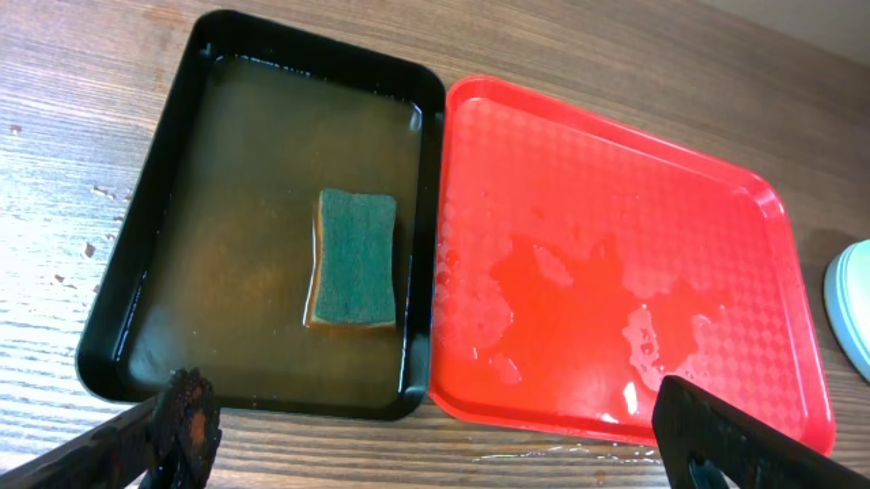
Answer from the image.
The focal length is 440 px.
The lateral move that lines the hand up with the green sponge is 5.4 centimeters left.
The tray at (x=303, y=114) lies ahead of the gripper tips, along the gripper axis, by 28.5 centimeters.
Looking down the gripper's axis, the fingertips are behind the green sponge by 17.4 centimeters.
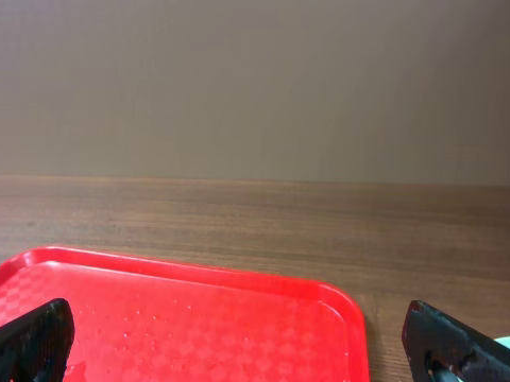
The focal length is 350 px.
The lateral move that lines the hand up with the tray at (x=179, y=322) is 5.8 centimeters left.
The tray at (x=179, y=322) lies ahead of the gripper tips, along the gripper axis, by 17.7 centimeters.
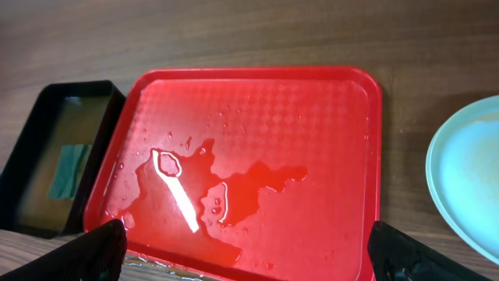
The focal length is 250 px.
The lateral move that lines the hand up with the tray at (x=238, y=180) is 1.4 centimeters left.
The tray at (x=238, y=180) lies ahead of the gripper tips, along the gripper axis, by 22.0 centimeters.
